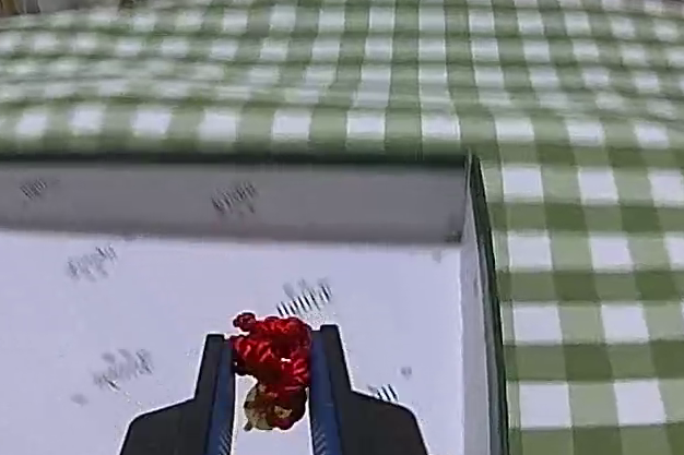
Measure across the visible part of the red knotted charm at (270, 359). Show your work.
True span ≈ 2.0 cm
Edge pixels: (270, 318), (270, 429)
Apparent span = 429 - 318 = 111 px
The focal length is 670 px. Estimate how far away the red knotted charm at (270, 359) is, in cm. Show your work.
Depth = focal length * true span / apparent span = 670 * 2.0 / 111 = 12.1 cm
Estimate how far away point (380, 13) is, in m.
0.375
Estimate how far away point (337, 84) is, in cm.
32.4
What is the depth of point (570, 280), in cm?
19.7
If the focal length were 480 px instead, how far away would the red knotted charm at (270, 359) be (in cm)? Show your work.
Depth = focal length * true span / apparent span = 480 * 2.0 / 111 = 8.6 cm
